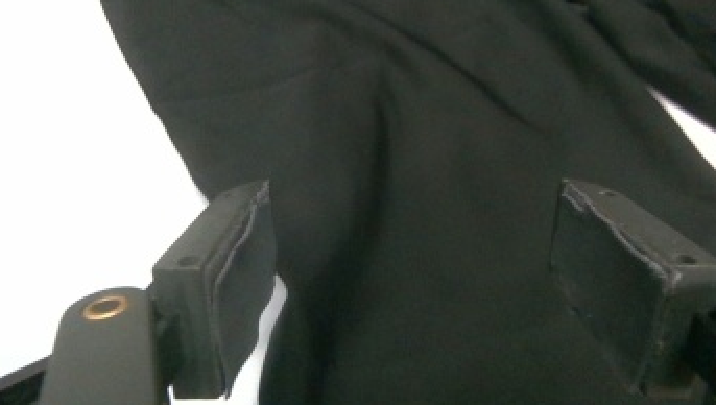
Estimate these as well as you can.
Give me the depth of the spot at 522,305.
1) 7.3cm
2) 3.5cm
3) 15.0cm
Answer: 3
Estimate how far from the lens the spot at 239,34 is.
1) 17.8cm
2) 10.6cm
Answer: 1
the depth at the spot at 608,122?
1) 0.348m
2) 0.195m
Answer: 2
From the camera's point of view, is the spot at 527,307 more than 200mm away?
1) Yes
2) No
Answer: 2
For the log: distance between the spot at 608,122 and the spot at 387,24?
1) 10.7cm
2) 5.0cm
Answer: 1
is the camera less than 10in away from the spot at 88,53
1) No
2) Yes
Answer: 2
